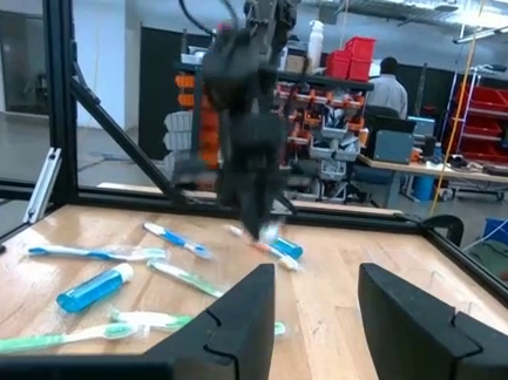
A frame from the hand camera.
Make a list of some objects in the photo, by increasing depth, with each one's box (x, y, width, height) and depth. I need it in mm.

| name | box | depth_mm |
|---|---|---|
| green toothbrush | [110, 310, 176, 27] | 399 |
| blue bottle | [56, 263, 78, 50] | 409 |
| blue toothbrush | [28, 245, 140, 17] | 545 |
| blue toothbrush | [143, 223, 69, 36] | 591 |
| red plastic bin | [345, 36, 32, 25] | 2236 |
| red plastic bin | [347, 59, 25, 23] | 2263 |
| red plastic bin | [325, 50, 27, 29] | 2277 |
| white bottle | [307, 20, 17, 53] | 2365 |

